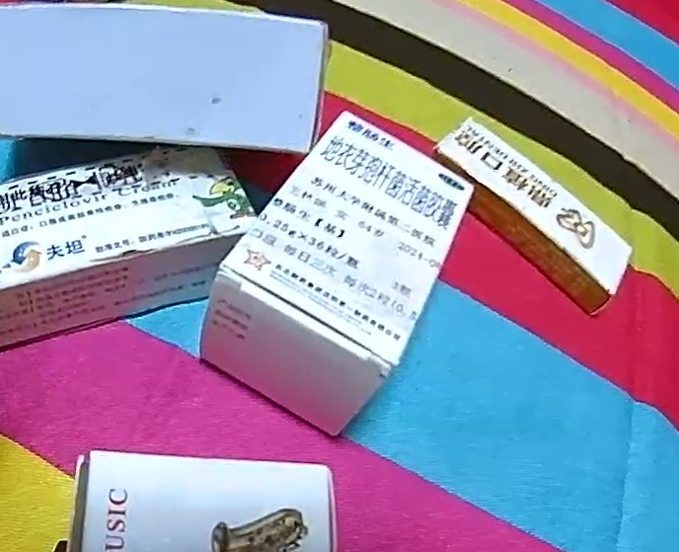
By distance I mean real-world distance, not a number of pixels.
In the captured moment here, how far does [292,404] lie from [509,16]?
0.318m

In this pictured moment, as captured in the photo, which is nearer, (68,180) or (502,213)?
(68,180)

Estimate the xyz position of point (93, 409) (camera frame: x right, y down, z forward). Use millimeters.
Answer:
(-57, 30, 131)

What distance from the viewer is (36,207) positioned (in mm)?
131

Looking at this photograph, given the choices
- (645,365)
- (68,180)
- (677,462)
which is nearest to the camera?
(68,180)

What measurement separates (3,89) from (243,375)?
90 mm

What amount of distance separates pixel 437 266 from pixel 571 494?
0.082 m

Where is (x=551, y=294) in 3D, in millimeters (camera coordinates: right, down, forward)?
(75, 4, 206)

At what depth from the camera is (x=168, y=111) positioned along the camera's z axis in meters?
0.138

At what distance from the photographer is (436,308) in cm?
18.3

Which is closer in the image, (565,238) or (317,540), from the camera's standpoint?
(317,540)

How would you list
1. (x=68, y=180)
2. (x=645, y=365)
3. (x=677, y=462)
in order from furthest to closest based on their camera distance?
(x=645, y=365), (x=677, y=462), (x=68, y=180)

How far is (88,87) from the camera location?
5.14 inches

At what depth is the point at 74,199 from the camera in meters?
0.135

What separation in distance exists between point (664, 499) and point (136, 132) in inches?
7.57

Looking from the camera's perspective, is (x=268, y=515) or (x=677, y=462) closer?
(x=268, y=515)

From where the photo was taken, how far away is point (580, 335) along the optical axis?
200 millimetres

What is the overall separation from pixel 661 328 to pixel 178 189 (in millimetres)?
190

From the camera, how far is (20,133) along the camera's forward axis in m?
0.128

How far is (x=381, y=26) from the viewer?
0.285 m

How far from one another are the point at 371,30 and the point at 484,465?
0.683ft

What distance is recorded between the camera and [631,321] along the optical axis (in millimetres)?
216

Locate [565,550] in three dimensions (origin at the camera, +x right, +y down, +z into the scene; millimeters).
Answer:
(67, 71, 151)
